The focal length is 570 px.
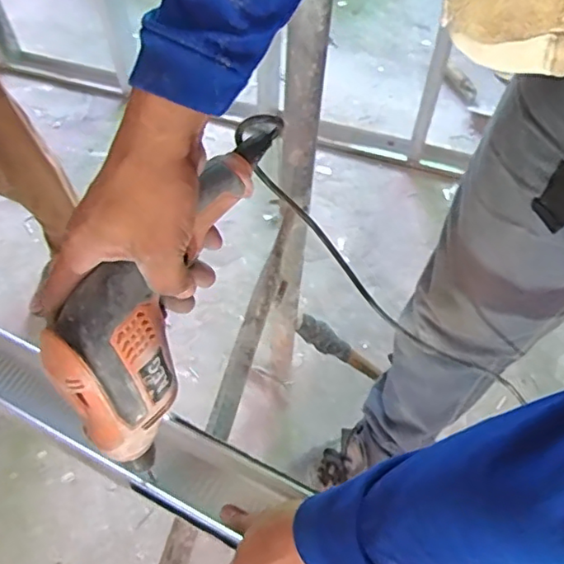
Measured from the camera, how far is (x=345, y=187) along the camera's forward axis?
140.9 centimetres

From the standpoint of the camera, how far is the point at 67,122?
1.514 metres

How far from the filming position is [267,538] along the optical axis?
44.8cm

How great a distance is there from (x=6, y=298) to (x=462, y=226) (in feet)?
3.281

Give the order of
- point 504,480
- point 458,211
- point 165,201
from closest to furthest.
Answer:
point 504,480
point 165,201
point 458,211

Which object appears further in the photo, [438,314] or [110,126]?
[110,126]

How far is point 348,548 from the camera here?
1.255ft

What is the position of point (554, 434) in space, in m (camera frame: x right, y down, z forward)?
(0.130, 0.073, 0.273)

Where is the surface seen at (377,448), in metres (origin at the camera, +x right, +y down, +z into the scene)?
(0.150, 0.262, 0.905)

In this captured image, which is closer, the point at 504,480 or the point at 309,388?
the point at 504,480

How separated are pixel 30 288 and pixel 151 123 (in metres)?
1.020

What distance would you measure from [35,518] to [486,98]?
1.419 metres

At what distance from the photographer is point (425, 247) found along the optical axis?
1284 mm

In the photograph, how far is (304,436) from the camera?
106.6cm

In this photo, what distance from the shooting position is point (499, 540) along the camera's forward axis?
278 millimetres

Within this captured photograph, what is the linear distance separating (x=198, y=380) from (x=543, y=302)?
0.698 m

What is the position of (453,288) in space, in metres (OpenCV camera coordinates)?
(0.191, 0.007, 0.640)

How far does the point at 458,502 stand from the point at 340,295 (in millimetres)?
963

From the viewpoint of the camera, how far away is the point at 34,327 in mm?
1181

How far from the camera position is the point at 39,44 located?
1633 mm

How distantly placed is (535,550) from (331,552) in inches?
6.73

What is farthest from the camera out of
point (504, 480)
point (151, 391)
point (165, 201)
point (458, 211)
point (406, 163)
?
point (406, 163)
